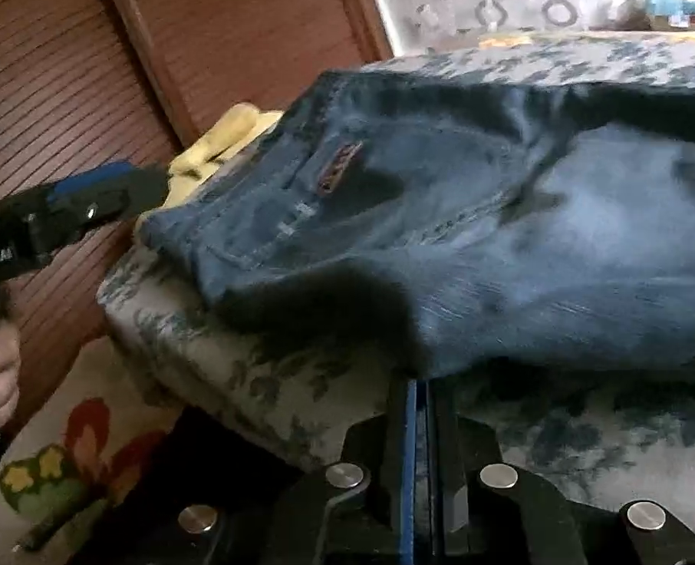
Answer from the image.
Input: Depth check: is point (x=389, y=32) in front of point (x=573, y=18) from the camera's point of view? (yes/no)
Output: no
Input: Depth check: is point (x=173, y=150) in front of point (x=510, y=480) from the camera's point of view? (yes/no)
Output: no
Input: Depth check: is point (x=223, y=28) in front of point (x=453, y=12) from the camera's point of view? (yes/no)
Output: yes
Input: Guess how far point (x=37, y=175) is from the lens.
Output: roughly 0.763 meters
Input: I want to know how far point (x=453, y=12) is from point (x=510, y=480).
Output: roughly 2.461 meters
